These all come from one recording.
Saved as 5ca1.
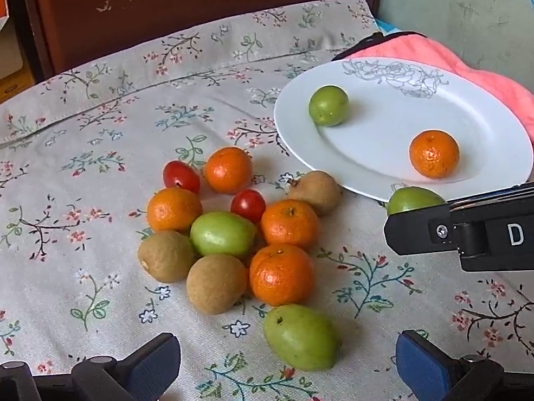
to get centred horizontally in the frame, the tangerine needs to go right.
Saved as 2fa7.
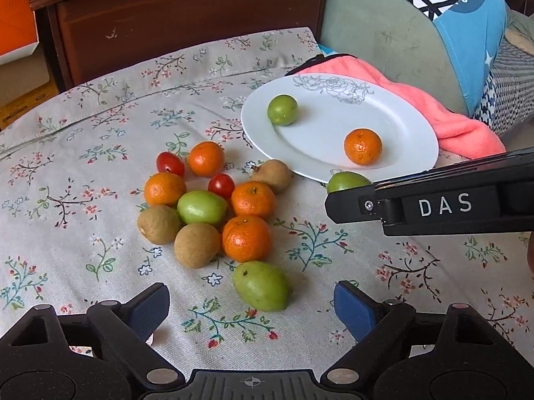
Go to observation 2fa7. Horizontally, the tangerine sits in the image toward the left.
